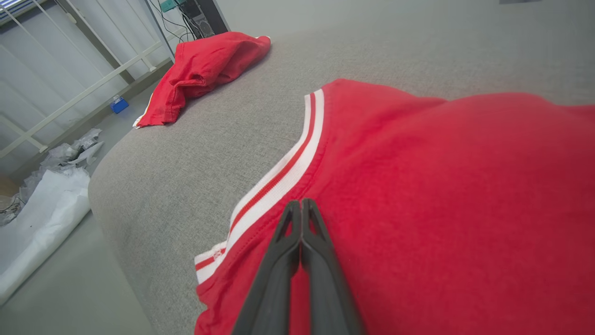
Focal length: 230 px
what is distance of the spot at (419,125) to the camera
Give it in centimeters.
Around 11.5 cm
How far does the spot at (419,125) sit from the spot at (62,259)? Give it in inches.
Around 54.3 in
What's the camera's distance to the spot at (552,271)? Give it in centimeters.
Around 7.4 cm
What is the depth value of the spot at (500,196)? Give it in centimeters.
Around 8.6 cm
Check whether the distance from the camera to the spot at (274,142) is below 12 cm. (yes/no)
No
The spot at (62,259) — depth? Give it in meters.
Around 0.934 m
